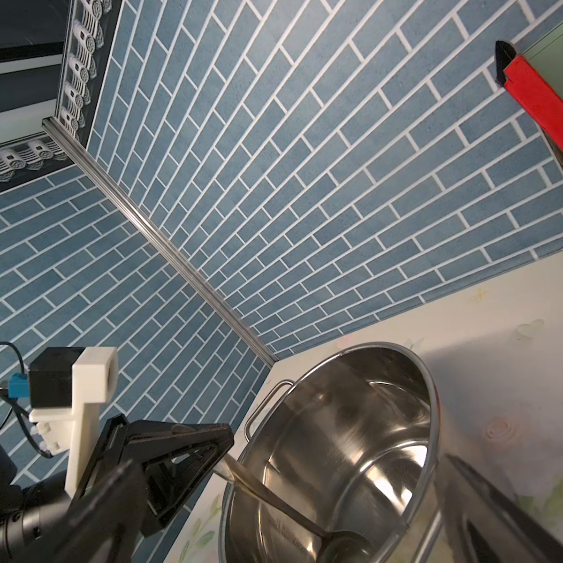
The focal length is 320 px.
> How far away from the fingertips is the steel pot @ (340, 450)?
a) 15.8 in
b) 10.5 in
a
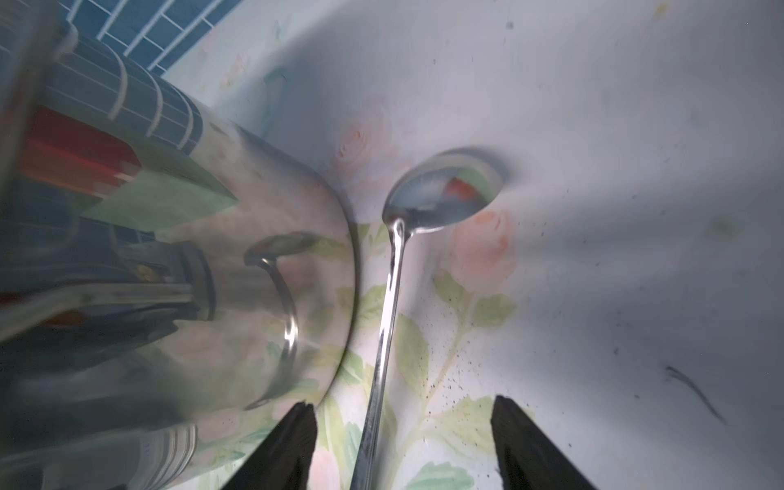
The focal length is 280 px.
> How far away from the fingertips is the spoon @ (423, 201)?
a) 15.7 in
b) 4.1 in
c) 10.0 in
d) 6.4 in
b
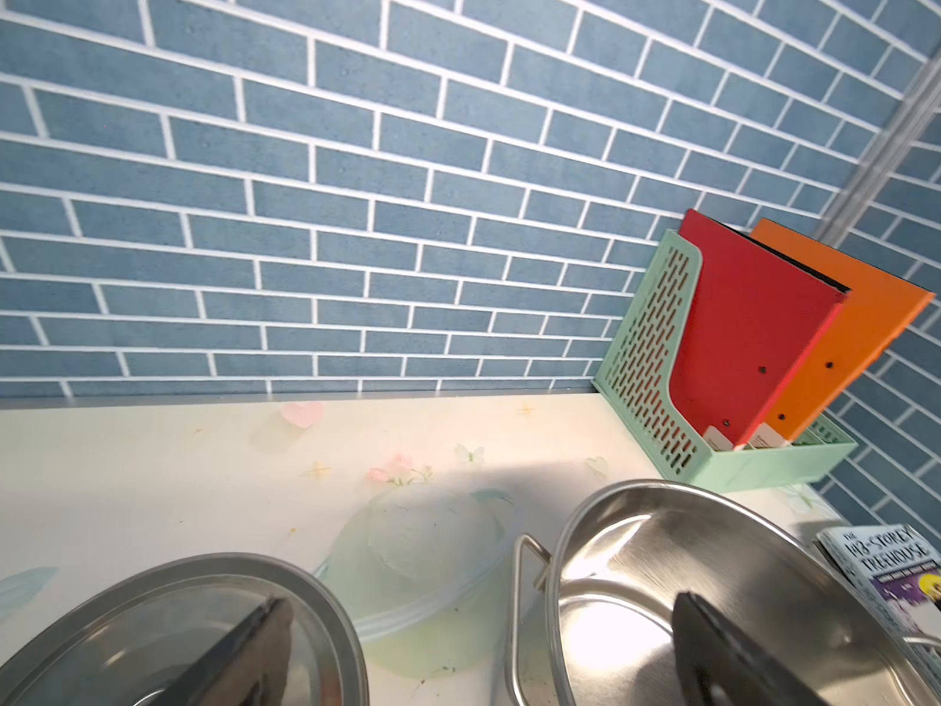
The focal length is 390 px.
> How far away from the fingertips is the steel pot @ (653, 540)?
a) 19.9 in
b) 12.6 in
b
